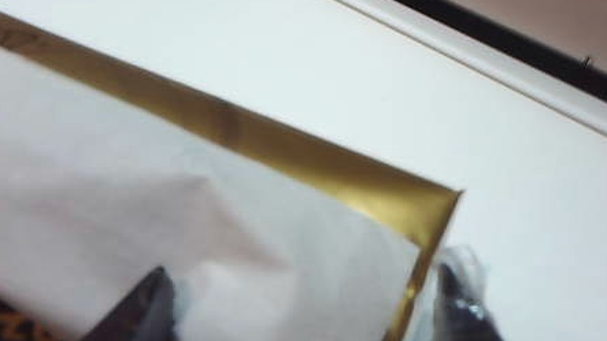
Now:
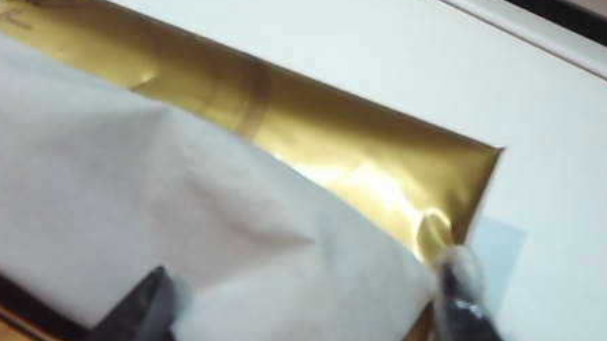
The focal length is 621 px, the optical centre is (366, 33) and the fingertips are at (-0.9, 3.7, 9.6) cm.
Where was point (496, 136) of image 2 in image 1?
[458, 173]
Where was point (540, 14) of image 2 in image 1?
[497, 47]
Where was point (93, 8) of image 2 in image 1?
[65, 53]
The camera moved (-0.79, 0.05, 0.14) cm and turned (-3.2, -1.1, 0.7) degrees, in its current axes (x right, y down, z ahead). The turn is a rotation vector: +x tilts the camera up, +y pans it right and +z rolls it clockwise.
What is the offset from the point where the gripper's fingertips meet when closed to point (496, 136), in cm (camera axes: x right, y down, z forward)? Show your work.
In image 1: (458, 173)
Lens distortion: small
Corrected for the turn = (458, 173) rotated by (3.2, 1.1, -0.7) degrees = (471, 136)
Shift in x = 471 - 496 = -25 px
Pixels from centre = 471 - 366 = 105 px
Depth = (focal length * move right - pixels from centre * move ahead) / shift = (621 * (-0.79) - 105 * 0.14) / (-25) = (-490.59 - 14.7) / (-25) = -505.29 / (-25) = 20.2 cm
Right of the camera = (x - centre x) * depth / focal length = (496 - 366) * 20.2 / 621 = 4.2 cm
Down from the camera = (y - centre y) * depth / focal length = (136 - 33) * 20.2 / 621 = 3.4 cm
Offset = (right, down, depth) - fingertips = (4.2, 3.4, 20.2) - (-0.9, 3.7, 9.6) = (5.1, -0.3, 10.6) cm
If I closed now, would that point be between the fingertips? no
